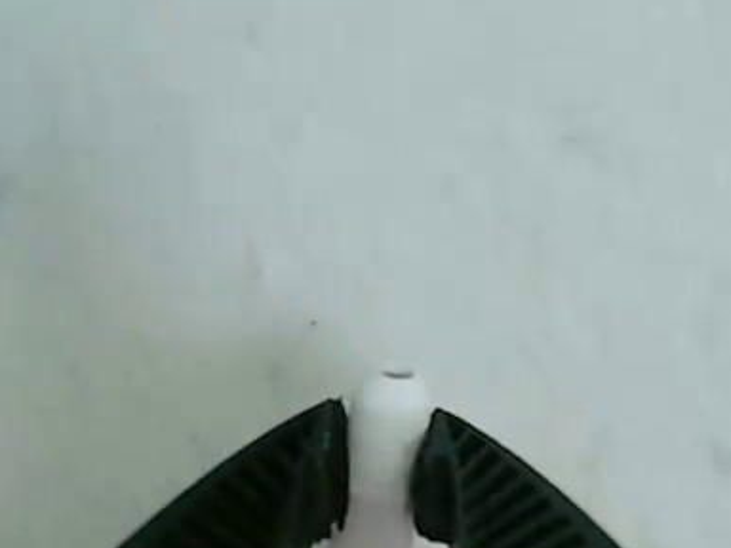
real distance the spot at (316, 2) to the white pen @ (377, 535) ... 13.3 cm
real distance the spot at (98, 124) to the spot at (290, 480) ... 13.3 cm
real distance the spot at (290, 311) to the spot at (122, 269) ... 4.3 cm
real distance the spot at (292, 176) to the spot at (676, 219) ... 8.8 cm
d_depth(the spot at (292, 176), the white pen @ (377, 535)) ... 6.7 cm
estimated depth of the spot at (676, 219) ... 18.5 cm
